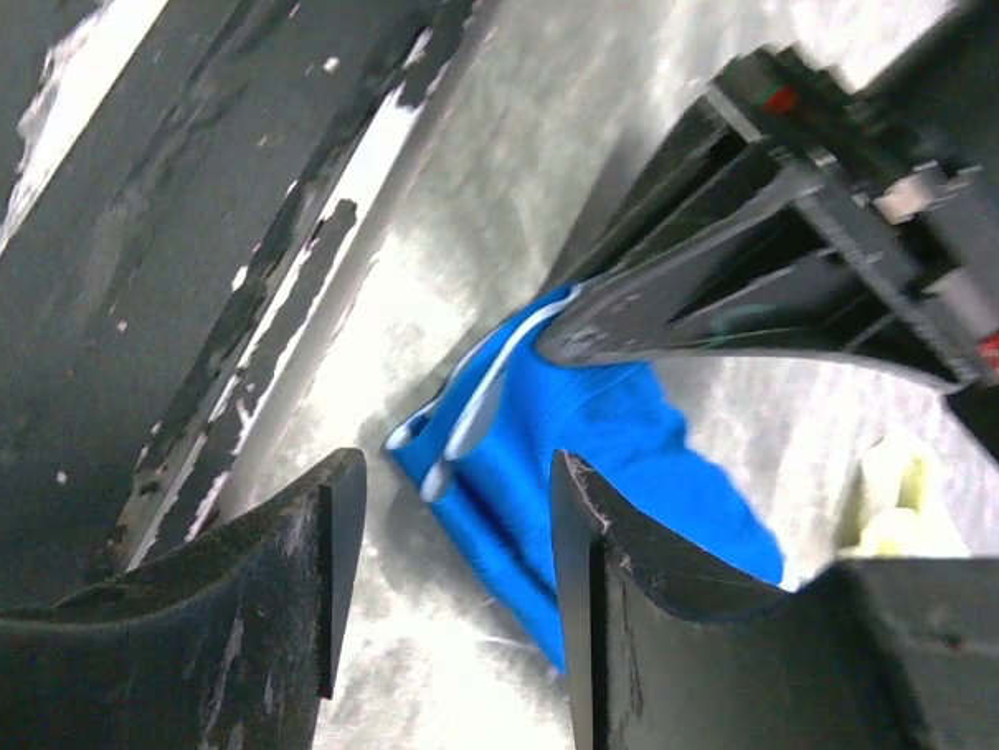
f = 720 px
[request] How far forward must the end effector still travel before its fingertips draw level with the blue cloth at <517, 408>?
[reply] Close to 3.9 cm.
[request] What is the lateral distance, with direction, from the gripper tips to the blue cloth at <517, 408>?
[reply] It's 1.4 cm right.
